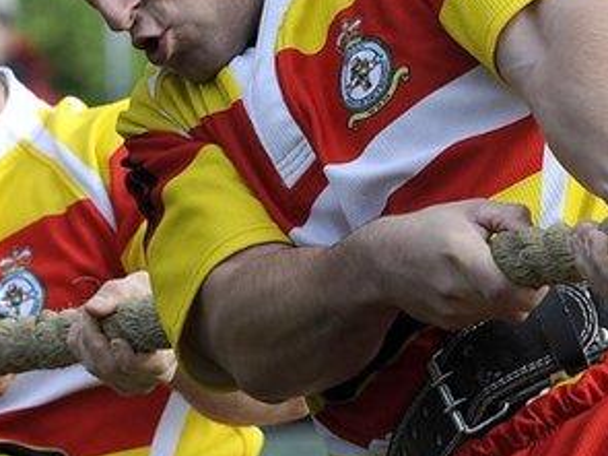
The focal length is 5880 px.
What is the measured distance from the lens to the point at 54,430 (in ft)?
31.6

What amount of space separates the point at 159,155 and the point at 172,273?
295mm

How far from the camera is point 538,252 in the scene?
290 inches

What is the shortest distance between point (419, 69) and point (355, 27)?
0.15 m

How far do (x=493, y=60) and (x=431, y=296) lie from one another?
490mm

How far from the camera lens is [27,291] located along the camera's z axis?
9.69 metres

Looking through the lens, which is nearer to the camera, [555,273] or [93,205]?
[555,273]

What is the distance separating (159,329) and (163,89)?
14.7 inches

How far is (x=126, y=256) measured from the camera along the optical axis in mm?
9702

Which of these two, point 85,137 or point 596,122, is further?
point 85,137

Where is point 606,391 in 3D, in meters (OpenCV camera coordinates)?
(0.41, 0.22, 8.02)

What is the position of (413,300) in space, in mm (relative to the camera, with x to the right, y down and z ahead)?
(142, 94, 7641)

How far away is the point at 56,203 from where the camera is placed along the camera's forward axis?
9.82 meters

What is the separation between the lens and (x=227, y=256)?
8450mm

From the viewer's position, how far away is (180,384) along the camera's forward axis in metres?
9.10

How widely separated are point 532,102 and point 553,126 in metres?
0.11

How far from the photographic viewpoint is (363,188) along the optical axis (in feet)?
27.2

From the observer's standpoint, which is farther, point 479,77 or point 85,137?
point 85,137

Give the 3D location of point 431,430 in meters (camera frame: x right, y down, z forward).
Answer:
(0.18, 0.28, 8.29)

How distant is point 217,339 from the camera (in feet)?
27.6

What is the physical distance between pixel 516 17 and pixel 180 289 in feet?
2.94
